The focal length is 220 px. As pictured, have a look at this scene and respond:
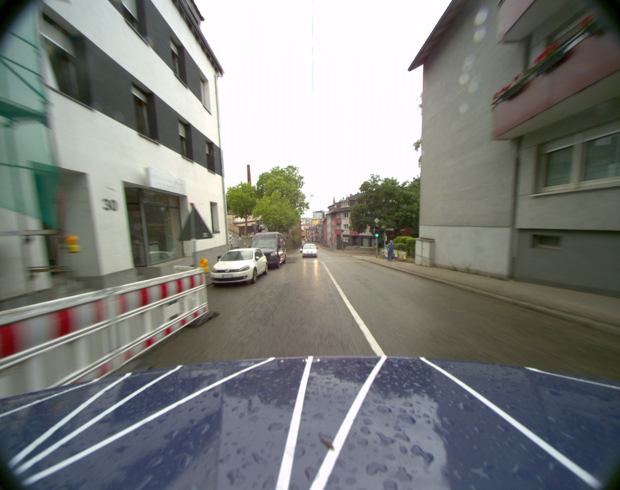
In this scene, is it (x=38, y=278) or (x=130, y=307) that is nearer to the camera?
(x=130, y=307)

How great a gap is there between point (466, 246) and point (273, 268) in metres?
10.6

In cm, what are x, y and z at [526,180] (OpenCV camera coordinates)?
(639, -200, 647)

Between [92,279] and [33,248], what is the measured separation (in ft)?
4.84

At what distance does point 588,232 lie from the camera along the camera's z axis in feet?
16.6

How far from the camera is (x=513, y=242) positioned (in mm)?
6956

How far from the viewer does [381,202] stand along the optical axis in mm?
35641

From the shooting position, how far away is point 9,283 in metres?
3.90

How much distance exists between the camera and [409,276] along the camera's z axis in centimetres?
1033

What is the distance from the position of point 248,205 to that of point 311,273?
148 feet

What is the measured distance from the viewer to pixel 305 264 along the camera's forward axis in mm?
16959

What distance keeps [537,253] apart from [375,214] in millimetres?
34960

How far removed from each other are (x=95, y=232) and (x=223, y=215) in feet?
26.2

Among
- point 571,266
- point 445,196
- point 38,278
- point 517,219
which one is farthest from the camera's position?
point 445,196

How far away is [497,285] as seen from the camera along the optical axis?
7.06 metres

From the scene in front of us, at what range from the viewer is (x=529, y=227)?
6.42 m

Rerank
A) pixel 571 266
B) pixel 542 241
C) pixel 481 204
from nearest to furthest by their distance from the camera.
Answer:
1. pixel 571 266
2. pixel 542 241
3. pixel 481 204

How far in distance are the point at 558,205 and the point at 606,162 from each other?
1150mm

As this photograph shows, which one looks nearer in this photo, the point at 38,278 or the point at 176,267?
the point at 38,278

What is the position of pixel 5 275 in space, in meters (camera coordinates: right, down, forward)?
(-5.41, 0.50, 3.85)

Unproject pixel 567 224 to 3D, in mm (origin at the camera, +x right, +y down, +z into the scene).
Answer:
(6443, -588, 5465)

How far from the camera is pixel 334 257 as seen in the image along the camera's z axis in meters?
24.1

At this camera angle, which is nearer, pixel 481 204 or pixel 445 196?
pixel 481 204
